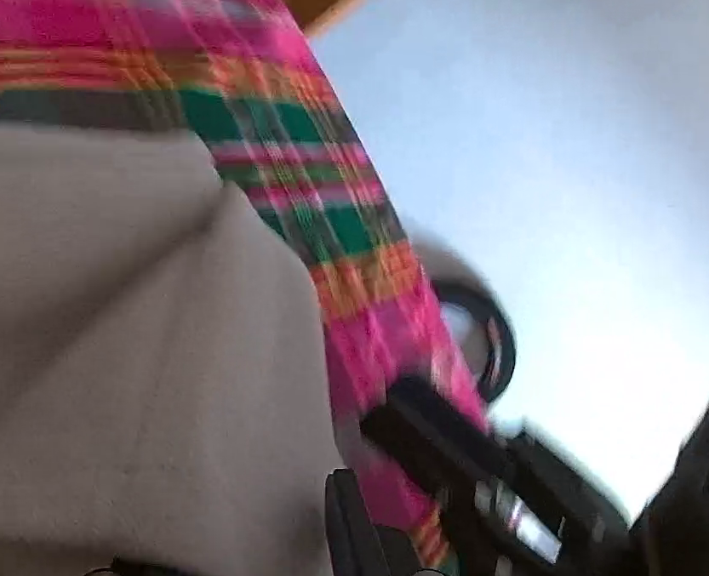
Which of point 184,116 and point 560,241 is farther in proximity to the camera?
point 560,241

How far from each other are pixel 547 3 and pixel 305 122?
1191mm

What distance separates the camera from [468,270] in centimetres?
149.8

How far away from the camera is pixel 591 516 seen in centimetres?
18.0

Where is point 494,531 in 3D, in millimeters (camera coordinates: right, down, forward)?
(47, 74, 149)

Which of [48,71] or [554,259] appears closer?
[48,71]

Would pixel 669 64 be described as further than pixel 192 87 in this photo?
Yes

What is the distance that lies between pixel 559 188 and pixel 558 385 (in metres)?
0.562

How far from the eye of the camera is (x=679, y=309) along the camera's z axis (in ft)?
4.011

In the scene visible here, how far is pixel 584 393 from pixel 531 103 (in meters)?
0.816

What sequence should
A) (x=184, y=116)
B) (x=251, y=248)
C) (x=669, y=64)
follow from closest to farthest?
1. (x=251, y=248)
2. (x=184, y=116)
3. (x=669, y=64)

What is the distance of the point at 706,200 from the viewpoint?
1114mm

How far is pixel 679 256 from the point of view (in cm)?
119.0

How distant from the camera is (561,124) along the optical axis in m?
1.260

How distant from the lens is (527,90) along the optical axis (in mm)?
1272

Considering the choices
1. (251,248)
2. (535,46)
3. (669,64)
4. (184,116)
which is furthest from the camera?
(535,46)

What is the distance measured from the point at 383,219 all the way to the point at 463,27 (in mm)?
1185

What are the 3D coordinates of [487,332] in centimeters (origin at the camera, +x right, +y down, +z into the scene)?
(37.0, 11.6, 142.5)

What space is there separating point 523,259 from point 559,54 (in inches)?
22.49

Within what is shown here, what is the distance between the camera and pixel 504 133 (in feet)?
4.398

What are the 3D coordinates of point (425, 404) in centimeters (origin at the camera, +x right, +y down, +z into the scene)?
(2.7, 4.2, 18.9)

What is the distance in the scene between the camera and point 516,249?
141.4cm

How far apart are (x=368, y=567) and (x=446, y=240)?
1.464 metres
